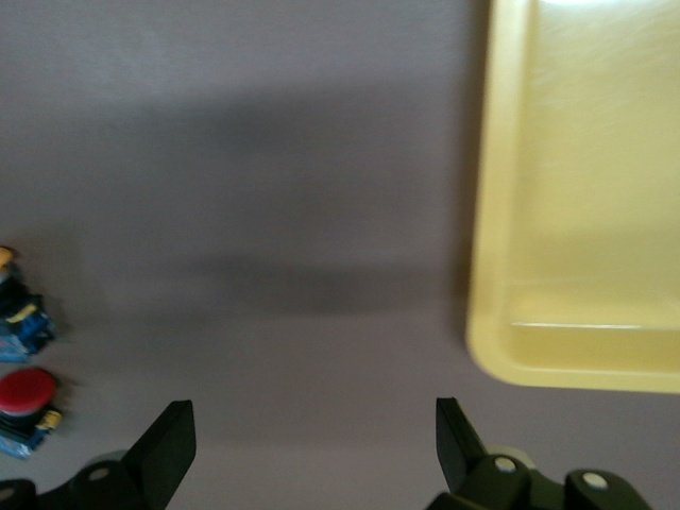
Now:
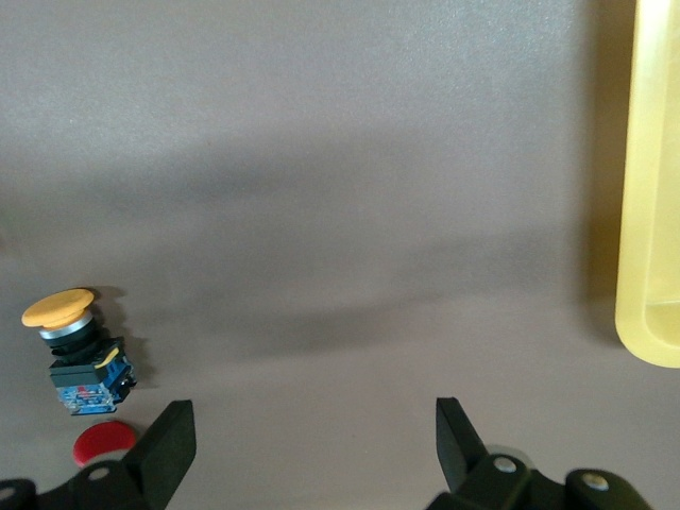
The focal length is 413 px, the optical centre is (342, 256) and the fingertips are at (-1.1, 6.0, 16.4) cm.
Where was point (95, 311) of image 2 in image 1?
[14, 269]
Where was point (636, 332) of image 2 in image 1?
[483, 350]
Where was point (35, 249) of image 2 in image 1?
out of view
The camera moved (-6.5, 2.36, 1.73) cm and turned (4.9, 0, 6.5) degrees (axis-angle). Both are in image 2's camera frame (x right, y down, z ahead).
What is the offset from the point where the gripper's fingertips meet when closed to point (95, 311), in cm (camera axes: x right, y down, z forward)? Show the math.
Same point in image 1: (14, 269)
Lens distortion: small
Without the rotation = (14, 269) rotated by (-4.9, 0, -6.5) degrees = (16, 342)
Disparity in x = 16 - 95 = -79 px
Pixels from centre = 16 - 342 = -326 px
Depth = (focal length × move right - pixels from centre × move ahead) / disparity = (413 × (-6.5) - (-326) × 1.73) / (-79) = (-2684.5 - (-563.98)) / (-79) = -2120.52 / (-79) = 26.8 cm
Right of the camera ≈ -16.3 cm
Down from the camera ≈ 3.6 cm
From the fingertips = (right, down, depth) - fingertips = (-16.3, 3.6, 26.8) - (-1.1, 6.0, 16.4) = (-15.2, -2.4, 10.4) cm
If I closed now, would that point be between the fingertips? no
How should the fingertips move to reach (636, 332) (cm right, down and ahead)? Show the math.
Same point in image 1: (483, 350)
Lens distortion: small
Without the rotation = (483, 350) rotated by (-4.9, 0, -6.5) degrees = (498, 371)
Disparity in x = 498 - 636 = -138 px
Pixels from centre = 498 - 342 = 156 px
Depth = (focal length × move right - pixels from centre × move ahead) / disparity = (413 × (-6.5) - 156 × 1.73) / (-138) = (-2684.5 - 269.88) / (-138) = -2954.38 / (-138) = 21.4 cm
Right of the camera ≈ 15.5 cm
Down from the camera ≈ 4.0 cm
From the fingertips = (right, down, depth) - fingertips = (15.5, 4.0, 21.4) - (-1.1, 6.0, 16.4) = (16.6, -2.0, 5.0) cm
If I closed now, would that point be between the fingertips? no
